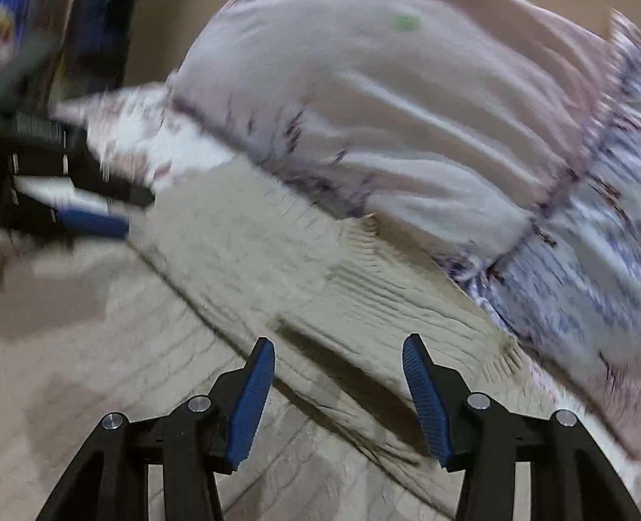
more distant: the point at (299, 153) or the point at (281, 250) = the point at (299, 153)
more distant: the point at (229, 255) or the point at (307, 228) = the point at (307, 228)
more distant: the point at (517, 31) or the point at (435, 500) = the point at (517, 31)
the point at (376, 392) depth from viewpoint = 7.7 inches
spatial distance the point at (229, 255) to the point at (281, 250) = 1.8 inches
spatial distance the point at (376, 392) to the point at (435, 500) = 3.5 inches
